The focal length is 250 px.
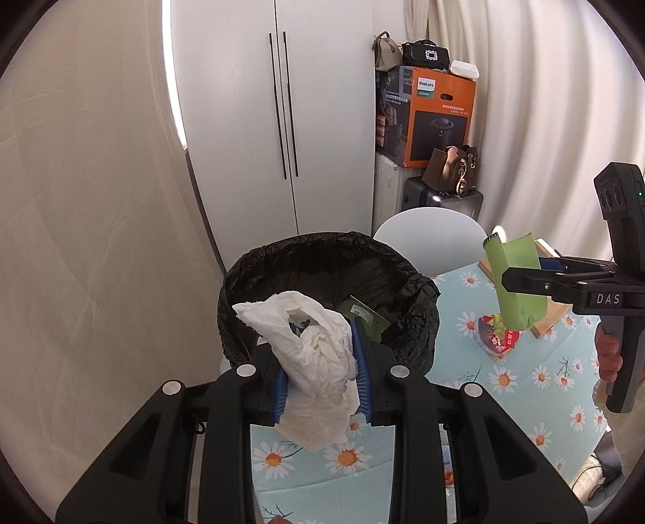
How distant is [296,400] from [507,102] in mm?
1366

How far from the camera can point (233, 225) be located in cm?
133.4

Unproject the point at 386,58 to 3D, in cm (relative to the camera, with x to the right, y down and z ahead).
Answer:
(31.0, -98.3, 86.6)

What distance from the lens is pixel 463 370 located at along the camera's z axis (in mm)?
353

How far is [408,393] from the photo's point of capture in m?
0.064

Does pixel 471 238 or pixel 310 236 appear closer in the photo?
pixel 310 236

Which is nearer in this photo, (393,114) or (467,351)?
(467,351)

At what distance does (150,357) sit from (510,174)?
1.514m

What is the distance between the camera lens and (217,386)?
6.7 cm

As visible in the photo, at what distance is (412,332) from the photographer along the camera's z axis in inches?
8.83

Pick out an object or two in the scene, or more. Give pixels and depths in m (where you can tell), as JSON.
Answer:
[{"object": "white label", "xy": [365, 315]}, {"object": "carton", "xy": [521, 307], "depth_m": 0.144}, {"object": "light-blue daisy-print tablecloth", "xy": [525, 387]}, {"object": "red printed snack wrapper", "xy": [498, 335], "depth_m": 0.360}, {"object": "black plastic bag", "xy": [283, 262], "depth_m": 0.364}, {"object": "crumpled white tissue wad", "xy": [318, 363]}]

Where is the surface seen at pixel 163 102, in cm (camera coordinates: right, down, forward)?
(-62.5, -63.0, 67.7)

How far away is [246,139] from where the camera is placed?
106.4cm

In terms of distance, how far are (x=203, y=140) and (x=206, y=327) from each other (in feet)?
2.803

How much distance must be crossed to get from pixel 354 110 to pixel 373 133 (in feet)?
0.584

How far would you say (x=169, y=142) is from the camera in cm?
75.0

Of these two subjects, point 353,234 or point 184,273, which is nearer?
point 353,234

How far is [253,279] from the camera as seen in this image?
0.336m
